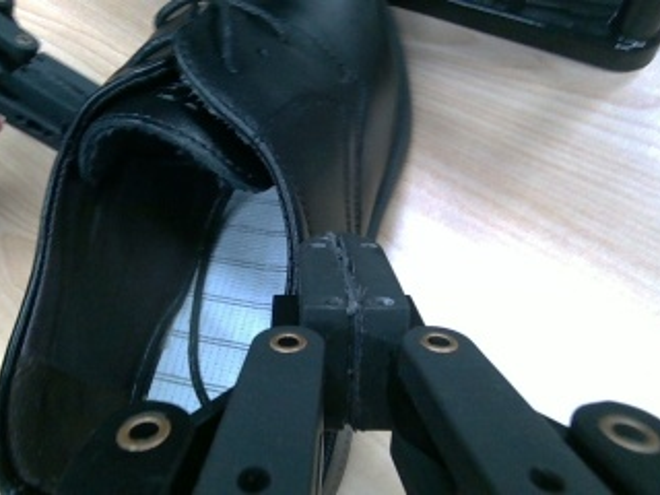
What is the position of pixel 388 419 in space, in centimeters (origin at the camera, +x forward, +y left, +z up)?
(8.3, -1.1, -3.2)

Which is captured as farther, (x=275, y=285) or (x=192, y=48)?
(x=275, y=285)

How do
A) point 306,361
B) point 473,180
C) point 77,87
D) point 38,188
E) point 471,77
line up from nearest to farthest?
point 306,361 → point 77,87 → point 473,180 → point 471,77 → point 38,188

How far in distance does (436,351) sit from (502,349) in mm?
107

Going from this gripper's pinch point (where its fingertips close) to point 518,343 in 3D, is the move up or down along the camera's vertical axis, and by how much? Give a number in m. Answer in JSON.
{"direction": "down", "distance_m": 0.028}

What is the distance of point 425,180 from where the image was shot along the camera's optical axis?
200mm

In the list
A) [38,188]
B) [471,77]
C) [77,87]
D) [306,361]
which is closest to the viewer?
[306,361]

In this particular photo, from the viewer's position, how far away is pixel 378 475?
6.21 inches

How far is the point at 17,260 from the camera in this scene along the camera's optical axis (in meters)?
0.227

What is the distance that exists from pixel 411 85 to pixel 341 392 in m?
0.178

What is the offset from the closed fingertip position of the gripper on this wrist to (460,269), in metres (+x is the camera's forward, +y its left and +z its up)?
(0.069, -0.050, -0.002)

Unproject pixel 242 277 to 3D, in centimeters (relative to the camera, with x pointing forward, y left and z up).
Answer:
(20.1, 4.0, -1.4)

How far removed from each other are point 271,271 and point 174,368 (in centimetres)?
6.0

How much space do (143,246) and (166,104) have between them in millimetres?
83

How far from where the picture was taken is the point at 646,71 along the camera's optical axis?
201 mm

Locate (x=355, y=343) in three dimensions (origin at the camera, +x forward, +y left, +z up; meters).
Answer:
(0.081, -0.004, -0.017)

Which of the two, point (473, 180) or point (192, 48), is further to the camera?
point (473, 180)

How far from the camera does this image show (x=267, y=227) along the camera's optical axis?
0.204 meters

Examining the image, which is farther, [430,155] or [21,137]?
[21,137]

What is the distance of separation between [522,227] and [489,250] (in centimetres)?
1.6

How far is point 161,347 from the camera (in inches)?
7.71

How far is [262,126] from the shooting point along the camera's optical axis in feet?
0.349

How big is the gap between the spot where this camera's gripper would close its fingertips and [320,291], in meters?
0.029

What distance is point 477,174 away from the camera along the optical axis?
0.196m

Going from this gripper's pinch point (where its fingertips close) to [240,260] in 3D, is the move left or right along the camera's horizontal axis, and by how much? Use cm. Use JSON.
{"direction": "left", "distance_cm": 4.2}

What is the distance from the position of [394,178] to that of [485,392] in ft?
0.491

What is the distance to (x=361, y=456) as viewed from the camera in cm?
16.1
